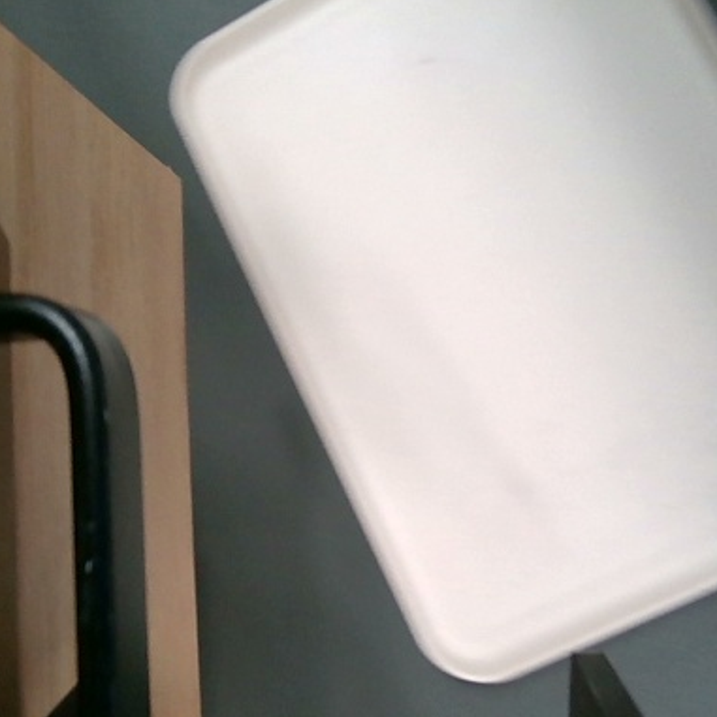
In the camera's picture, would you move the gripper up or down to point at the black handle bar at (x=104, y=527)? up
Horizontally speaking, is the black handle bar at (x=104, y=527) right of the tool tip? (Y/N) N
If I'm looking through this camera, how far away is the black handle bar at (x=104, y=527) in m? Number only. 0.123
